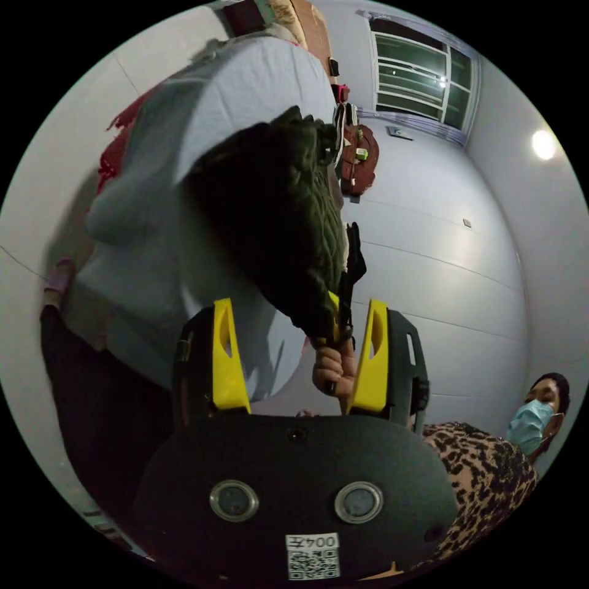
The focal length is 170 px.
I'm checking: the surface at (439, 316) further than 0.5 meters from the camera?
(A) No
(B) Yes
B
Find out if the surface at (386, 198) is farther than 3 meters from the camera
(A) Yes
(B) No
B
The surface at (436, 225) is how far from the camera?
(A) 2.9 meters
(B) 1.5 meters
B
